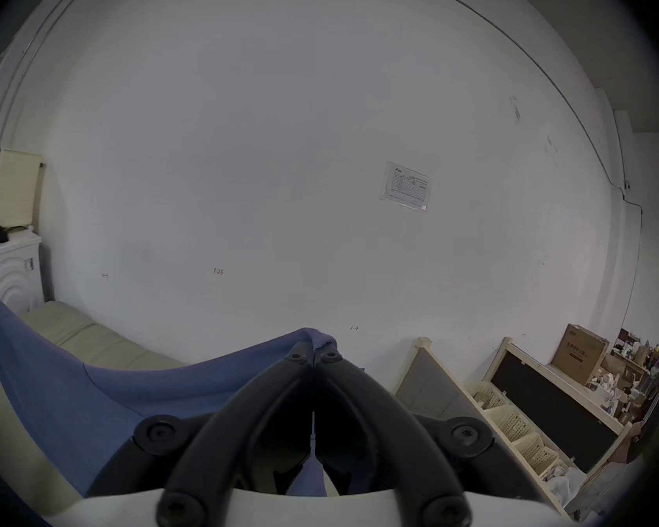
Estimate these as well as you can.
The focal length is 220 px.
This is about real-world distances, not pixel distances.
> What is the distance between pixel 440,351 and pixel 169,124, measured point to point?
Around 174.7 centimeters
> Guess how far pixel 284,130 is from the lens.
Around 74.3 centimeters
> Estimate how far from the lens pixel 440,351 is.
Around 108.1 centimeters
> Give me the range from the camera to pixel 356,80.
Around 72.6 centimeters
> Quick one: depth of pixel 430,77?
Around 75.1 centimeters
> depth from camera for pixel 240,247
Around 81.6 centimeters
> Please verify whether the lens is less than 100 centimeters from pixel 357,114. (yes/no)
Yes
